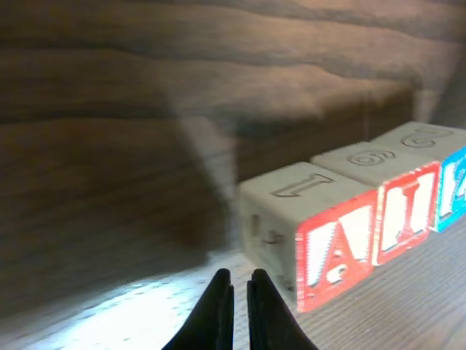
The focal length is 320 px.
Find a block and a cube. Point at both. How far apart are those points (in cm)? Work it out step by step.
Block: pixel (454, 146), depth ~ 10.9 cm
Cube: pixel (401, 173), depth ~ 9.3 cm
Difference in the image plane ~ 2.9 cm
Depth difference = 10.9 - 9.3 = 1.6 cm
Straight-line distance = sqrt(difference in the image plane**2 + depth difference**2) = sqrt(2.9**2 + 1.6**2) = 3.3 cm
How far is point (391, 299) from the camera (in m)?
0.178
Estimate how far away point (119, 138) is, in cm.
7.7
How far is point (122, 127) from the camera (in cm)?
7.7
